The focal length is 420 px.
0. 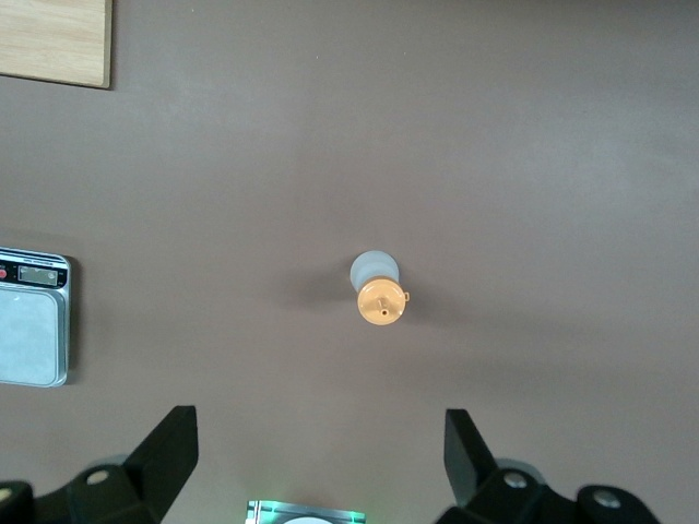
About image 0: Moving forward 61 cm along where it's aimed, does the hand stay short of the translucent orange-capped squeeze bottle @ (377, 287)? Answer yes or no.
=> No
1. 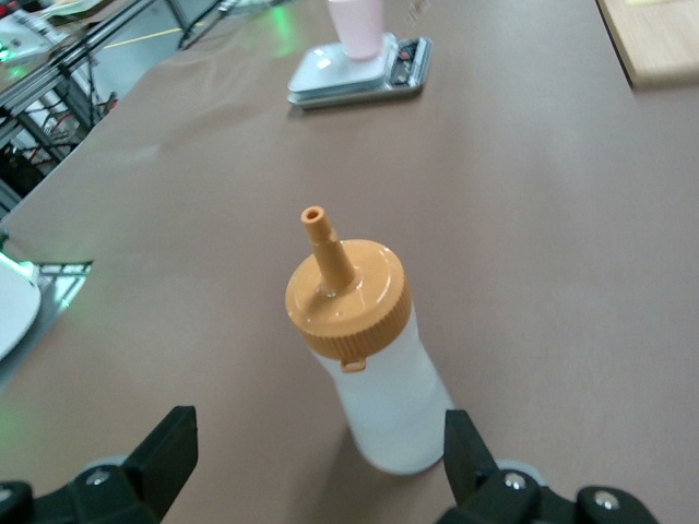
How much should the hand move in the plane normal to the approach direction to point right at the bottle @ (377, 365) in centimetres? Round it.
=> 2 cm to the right / 1 cm up
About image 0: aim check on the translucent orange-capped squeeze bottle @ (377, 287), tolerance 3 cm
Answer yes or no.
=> No
